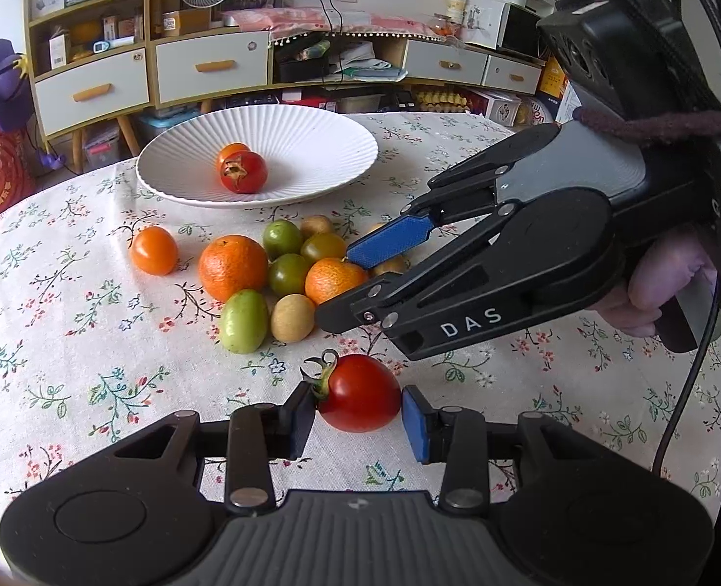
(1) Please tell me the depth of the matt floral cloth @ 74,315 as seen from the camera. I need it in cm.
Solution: The depth is 18.6 centimeters.
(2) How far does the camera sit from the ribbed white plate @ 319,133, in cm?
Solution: Close to 33.4 centimeters.
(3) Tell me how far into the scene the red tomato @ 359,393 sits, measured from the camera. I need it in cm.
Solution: 13.5 centimeters from the camera.
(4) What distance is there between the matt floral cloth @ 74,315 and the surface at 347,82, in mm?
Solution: Close to 1224 millimeters.
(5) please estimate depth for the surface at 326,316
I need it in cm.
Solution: It's about 17.2 centimeters away.
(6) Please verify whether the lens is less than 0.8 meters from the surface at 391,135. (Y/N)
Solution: Y
